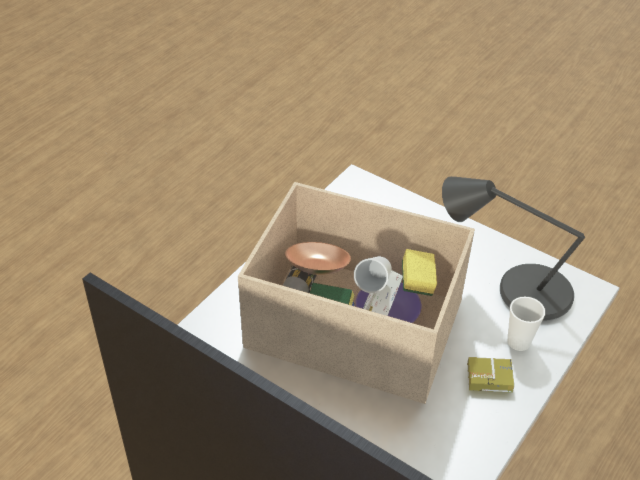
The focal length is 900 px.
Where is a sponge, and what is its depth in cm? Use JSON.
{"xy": [419, 272], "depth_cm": 183.6}
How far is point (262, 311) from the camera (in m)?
1.785
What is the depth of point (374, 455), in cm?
135.6
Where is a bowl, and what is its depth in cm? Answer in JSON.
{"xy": [317, 257], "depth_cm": 192.7}
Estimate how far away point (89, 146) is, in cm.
376.8
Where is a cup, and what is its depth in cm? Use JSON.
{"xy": [372, 274], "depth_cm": 185.0}
